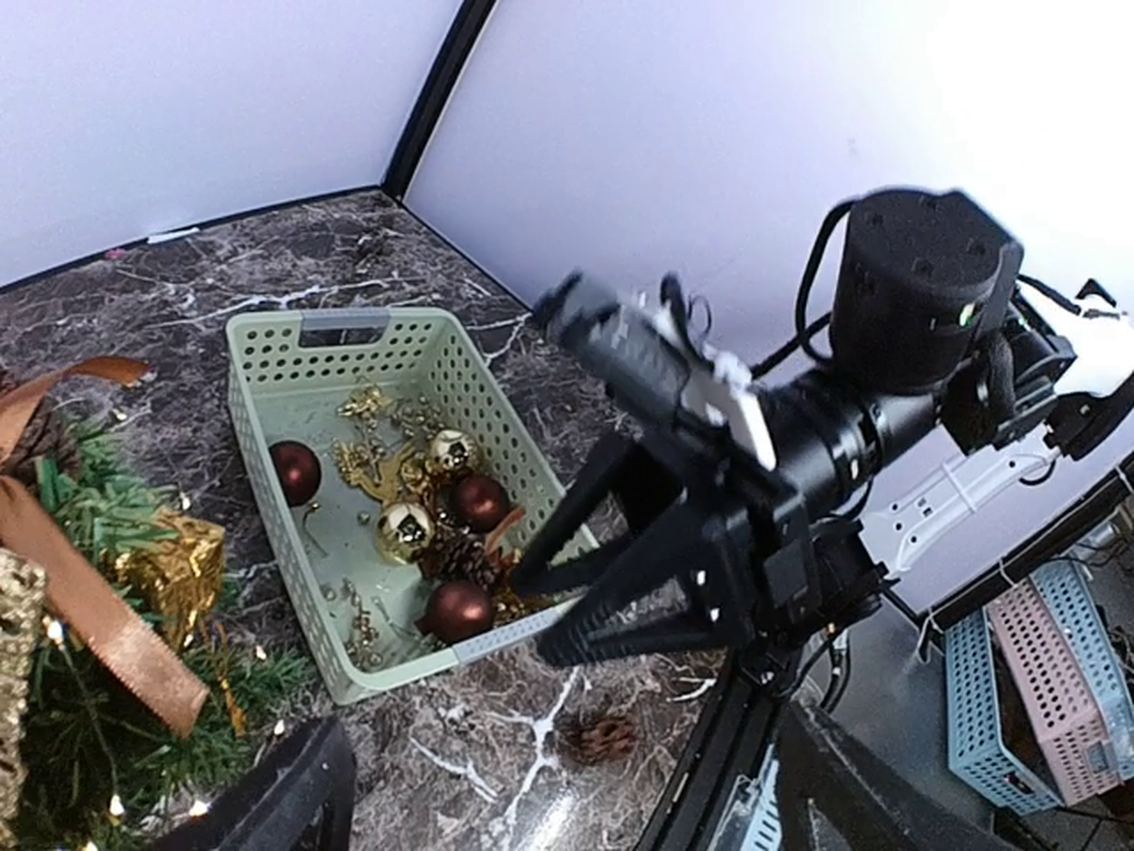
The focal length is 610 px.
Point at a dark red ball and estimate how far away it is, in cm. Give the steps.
Pixel: (293, 460)
Edges: (288, 440), (309, 501)
Span in pixels = √((309 − 288)² + (501 − 440)²) = 65 px
True span ≈ 4.6 cm
Depth = focal length × true span ÷ span in pixels = 610 × 4.6 ÷ 65 = 43.2 cm
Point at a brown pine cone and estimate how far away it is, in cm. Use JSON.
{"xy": [45, 435], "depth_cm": 11.6}
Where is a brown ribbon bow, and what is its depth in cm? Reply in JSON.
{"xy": [80, 594], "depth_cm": 9.8}
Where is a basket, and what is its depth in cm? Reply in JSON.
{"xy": [302, 362], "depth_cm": 47.9}
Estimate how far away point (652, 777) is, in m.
0.415
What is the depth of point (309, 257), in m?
0.628
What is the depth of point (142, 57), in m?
0.391
